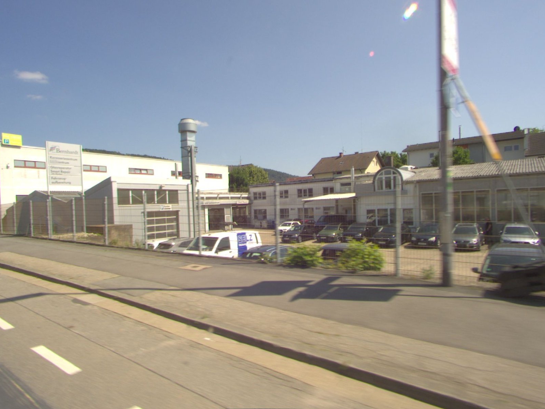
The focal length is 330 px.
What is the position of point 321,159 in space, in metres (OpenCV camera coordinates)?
(11.61, -10.13, 79.68)

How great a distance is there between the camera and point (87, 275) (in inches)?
282

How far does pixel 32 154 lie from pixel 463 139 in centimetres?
6856

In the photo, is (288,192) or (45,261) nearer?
(45,261)

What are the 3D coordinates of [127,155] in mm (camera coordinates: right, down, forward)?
(-21791, -7095, 49768)

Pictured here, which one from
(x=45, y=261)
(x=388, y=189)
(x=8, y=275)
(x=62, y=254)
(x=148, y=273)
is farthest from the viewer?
(x=388, y=189)

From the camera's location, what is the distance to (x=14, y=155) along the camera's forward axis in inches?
1508

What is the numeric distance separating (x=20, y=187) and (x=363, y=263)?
45.0 meters

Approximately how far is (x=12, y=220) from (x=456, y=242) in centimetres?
2123

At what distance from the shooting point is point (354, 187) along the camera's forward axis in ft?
125

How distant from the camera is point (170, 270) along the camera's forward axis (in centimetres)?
708

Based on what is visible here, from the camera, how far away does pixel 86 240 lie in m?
14.0

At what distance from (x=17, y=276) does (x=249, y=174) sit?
238 feet

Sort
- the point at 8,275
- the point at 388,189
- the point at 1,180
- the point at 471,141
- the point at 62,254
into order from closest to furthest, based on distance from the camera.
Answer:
the point at 8,275 < the point at 62,254 < the point at 388,189 < the point at 1,180 < the point at 471,141

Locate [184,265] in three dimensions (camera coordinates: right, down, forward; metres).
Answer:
(-2.06, 1.36, 7.69)

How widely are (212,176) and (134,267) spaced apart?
57.2 meters

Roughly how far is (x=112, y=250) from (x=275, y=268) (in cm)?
601

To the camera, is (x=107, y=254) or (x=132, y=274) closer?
(x=132, y=274)

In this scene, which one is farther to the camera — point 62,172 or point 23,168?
point 23,168

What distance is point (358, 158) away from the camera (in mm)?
72705

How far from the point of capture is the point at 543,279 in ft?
14.0

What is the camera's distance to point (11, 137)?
38.0m

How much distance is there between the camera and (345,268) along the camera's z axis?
741cm
